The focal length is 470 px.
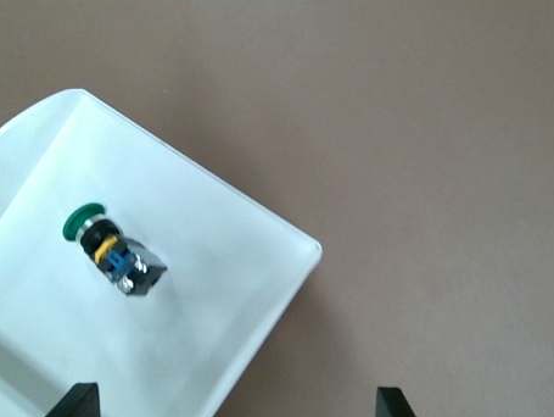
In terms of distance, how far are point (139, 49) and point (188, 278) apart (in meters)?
0.28

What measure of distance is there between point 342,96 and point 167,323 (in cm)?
26.1

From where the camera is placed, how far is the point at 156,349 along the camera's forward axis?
1.197 ft

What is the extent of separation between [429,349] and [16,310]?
353 millimetres

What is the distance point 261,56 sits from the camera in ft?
1.57

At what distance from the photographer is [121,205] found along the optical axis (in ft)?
1.29

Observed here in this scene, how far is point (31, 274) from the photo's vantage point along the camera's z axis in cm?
39.5

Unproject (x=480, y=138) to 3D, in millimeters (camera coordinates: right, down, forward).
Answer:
(181, -62, 422)

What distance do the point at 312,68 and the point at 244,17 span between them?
0.308 ft

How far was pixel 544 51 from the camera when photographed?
0.42 metres

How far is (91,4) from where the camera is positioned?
1.741 feet

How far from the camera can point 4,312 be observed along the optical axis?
15.47 inches

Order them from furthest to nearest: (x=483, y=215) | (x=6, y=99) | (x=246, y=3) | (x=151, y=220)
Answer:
(x=6, y=99), (x=246, y=3), (x=483, y=215), (x=151, y=220)

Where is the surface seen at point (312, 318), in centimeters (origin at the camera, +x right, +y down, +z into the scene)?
(3.2, 10.0, 42.4)

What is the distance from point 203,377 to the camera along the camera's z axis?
1.163 feet

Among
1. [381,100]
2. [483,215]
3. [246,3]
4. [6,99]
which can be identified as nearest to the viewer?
[483,215]

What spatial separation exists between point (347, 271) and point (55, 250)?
10.01 inches

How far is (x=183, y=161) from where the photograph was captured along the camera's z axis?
0.39 metres

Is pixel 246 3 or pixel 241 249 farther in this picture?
pixel 246 3

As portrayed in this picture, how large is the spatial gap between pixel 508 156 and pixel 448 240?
9.0 cm

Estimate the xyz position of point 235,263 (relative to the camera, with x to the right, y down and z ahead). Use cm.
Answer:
(-3.2, 4.3, 36.5)

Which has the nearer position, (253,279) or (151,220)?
(253,279)

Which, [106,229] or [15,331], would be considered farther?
[15,331]
